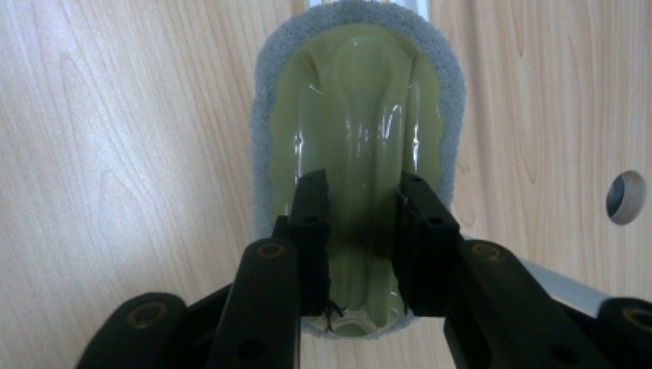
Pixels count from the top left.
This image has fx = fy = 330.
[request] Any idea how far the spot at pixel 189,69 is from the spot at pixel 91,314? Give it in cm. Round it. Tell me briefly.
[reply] 15 cm
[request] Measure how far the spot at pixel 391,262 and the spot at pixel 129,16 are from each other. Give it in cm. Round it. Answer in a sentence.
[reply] It comes to 18 cm.
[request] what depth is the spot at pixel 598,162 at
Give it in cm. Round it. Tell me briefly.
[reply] Close to 28 cm.
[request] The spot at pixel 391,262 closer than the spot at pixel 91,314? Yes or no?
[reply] Yes
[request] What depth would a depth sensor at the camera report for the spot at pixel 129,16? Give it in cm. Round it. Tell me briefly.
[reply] Roughly 17 cm from the viewpoint.
